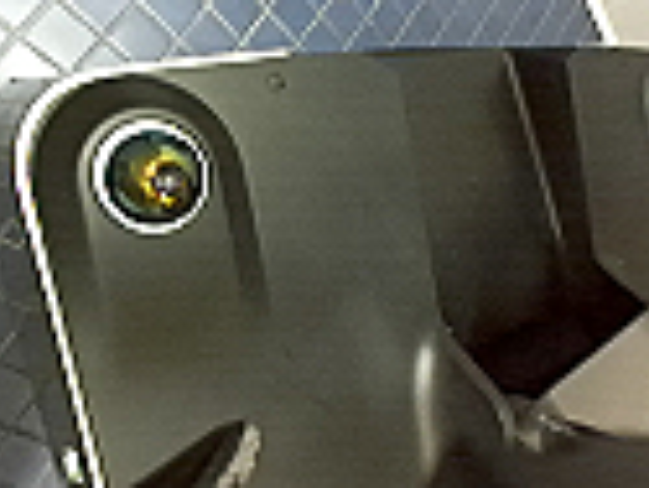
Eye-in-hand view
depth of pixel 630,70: 45.1 cm
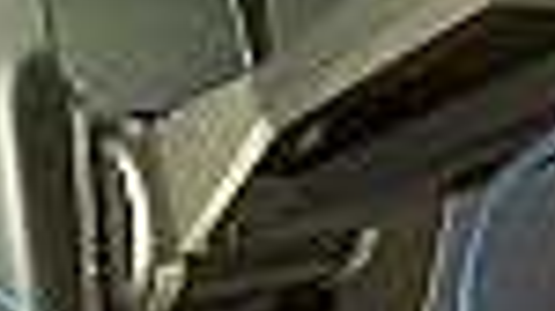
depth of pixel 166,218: 34.8 cm
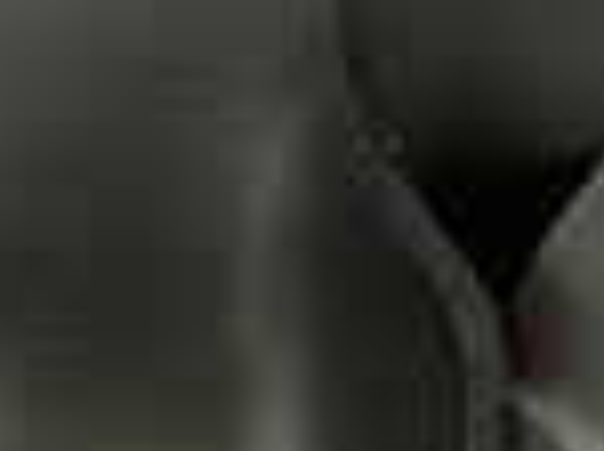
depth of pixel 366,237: 15.6 cm
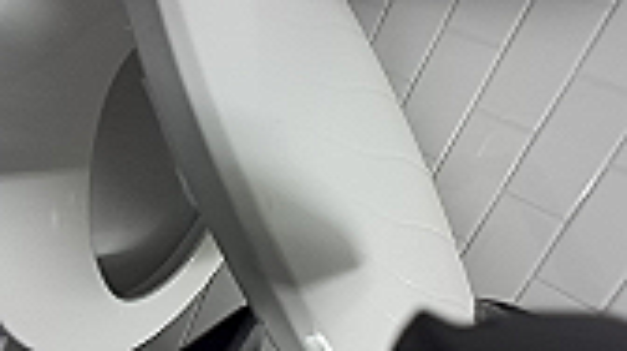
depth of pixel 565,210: 38.4 cm
